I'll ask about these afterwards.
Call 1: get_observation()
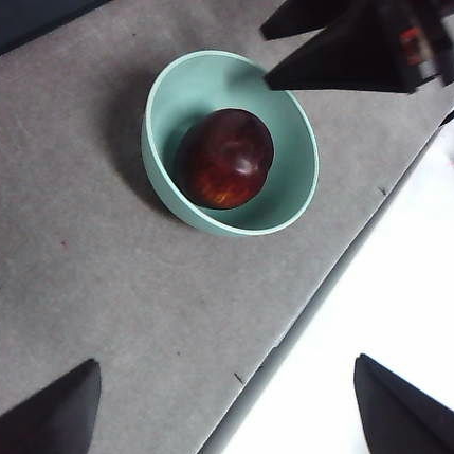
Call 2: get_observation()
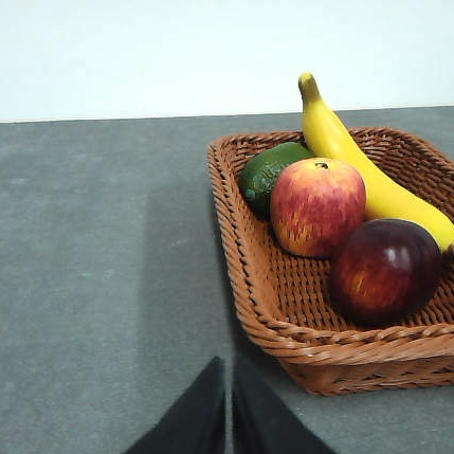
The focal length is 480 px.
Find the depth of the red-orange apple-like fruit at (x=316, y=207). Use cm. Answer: 32.9
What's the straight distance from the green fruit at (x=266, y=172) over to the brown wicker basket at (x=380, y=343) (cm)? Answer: 21.0
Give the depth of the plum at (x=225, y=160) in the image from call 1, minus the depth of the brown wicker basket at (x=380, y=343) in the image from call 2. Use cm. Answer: 7.4
